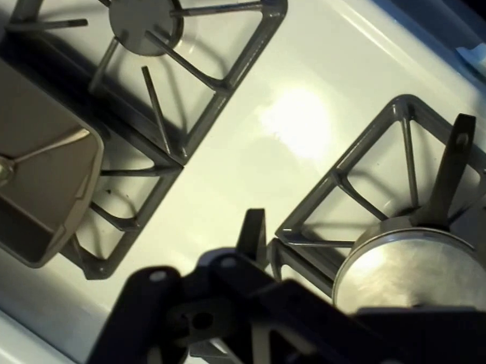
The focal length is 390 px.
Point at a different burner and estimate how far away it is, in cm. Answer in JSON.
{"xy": [142, 4], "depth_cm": 43.8}
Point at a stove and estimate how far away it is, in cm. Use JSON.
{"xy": [166, 42], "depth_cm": 45.2}
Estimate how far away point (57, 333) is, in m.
0.640
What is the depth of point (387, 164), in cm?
47.1
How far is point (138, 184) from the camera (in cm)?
53.6
